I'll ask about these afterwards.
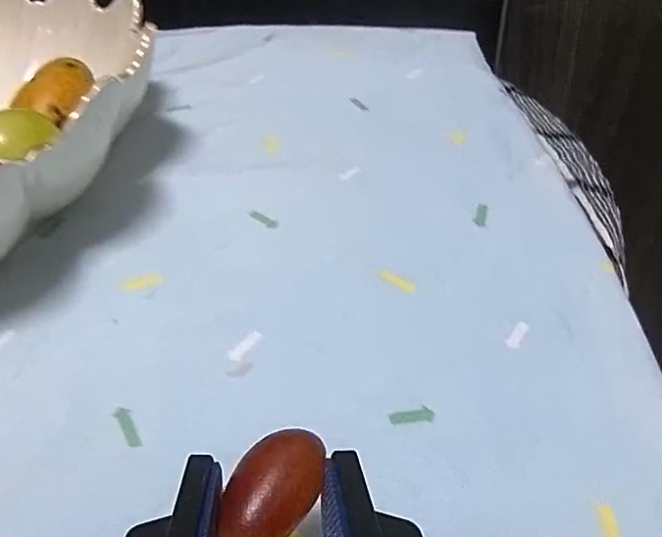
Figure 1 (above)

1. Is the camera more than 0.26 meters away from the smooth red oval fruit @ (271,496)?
no
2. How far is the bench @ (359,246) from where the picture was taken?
roughly 0.242 meters
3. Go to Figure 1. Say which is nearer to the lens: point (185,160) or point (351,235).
point (351,235)
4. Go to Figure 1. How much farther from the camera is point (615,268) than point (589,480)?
roughly 0.082 meters
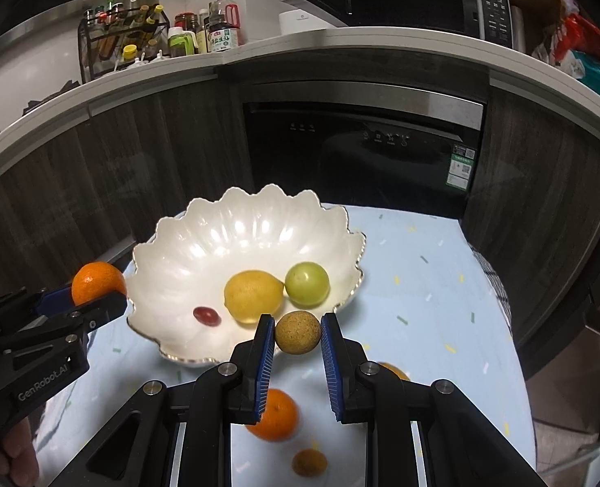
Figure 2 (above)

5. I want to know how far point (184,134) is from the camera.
roughly 0.550 meters
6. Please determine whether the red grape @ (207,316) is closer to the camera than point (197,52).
yes
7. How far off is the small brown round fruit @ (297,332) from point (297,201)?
roughly 0.273 meters
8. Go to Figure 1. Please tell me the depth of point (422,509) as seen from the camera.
roughly 0.159 meters
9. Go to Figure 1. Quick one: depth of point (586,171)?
roughly 0.295 meters
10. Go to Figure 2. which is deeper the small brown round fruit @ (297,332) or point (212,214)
point (212,214)
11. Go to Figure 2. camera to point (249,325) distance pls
roughly 0.258 meters
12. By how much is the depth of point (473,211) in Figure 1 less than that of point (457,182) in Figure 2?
0.145 meters
